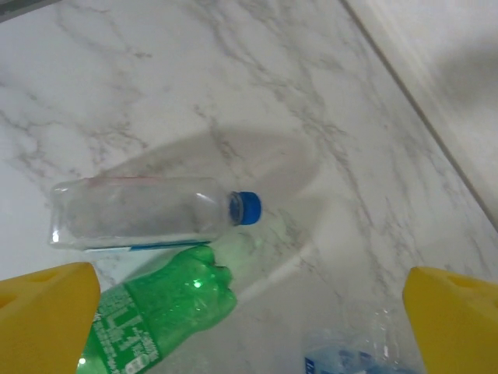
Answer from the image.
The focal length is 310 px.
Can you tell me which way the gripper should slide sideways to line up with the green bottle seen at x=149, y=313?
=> left
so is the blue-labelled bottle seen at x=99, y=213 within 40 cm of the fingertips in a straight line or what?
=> Yes
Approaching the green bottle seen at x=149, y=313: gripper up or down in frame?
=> down
